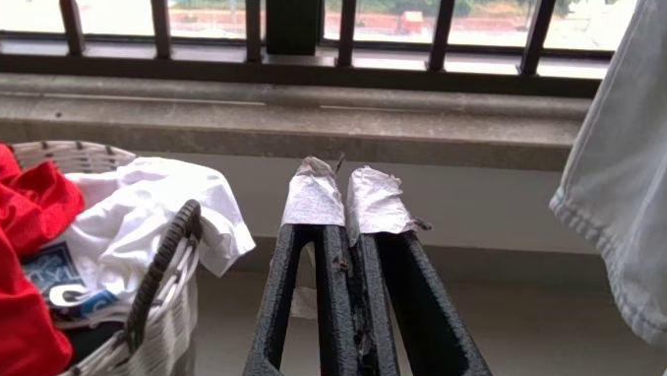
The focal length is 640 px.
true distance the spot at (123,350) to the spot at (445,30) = 60.5 cm
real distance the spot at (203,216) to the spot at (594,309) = 70.3 cm
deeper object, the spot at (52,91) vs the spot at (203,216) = The spot at (52,91)
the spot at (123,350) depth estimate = 49.1 cm
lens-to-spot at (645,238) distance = 43.8 cm
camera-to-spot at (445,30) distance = 87.8 cm
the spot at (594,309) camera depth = 101.7 cm
